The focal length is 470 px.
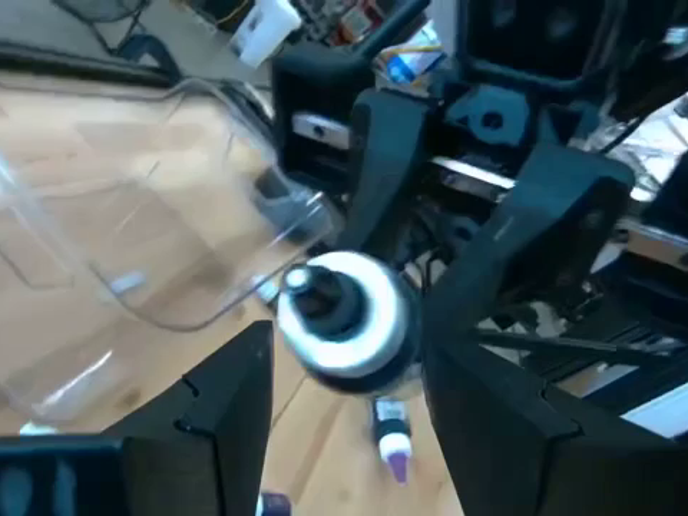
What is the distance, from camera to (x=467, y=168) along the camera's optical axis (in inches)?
6.75

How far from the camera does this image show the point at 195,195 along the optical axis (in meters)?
0.45

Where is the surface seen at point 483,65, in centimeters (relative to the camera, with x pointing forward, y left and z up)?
(17.1, -5.0, 6.9)

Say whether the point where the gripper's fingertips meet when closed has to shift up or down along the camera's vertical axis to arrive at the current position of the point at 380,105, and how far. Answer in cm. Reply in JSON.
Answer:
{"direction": "up", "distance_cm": 7.3}

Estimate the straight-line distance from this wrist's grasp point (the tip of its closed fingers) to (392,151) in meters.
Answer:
0.07

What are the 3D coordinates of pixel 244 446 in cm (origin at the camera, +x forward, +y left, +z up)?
(7.4, 1.6, -3.1)

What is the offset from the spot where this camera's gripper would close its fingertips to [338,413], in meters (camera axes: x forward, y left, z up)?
(0.292, 0.007, -0.115)

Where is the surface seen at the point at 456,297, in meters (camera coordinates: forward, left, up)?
(0.124, -0.029, -0.010)

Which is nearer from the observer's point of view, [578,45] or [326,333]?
[326,333]

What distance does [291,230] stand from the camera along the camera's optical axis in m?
0.56

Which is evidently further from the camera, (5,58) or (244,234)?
(244,234)

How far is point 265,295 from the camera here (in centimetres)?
43.5

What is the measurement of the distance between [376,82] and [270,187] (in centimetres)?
41.4

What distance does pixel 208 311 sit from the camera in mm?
360

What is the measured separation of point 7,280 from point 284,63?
201mm

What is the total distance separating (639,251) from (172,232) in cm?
33.6

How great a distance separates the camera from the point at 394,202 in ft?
0.49

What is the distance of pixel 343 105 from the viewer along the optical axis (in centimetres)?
19.4

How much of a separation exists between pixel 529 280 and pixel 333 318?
0.08 meters

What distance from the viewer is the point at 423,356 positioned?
0.11 m

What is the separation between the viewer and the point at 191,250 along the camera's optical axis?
394mm

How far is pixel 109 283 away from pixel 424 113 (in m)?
0.24

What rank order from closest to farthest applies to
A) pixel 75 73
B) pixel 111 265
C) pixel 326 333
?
pixel 326 333, pixel 111 265, pixel 75 73

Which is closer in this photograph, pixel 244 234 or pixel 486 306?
pixel 486 306

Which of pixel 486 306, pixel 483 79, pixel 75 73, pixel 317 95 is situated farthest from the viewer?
pixel 75 73

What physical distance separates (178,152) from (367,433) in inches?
13.43

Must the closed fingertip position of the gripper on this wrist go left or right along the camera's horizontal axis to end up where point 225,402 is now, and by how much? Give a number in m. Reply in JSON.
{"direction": "left", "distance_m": 0.019}
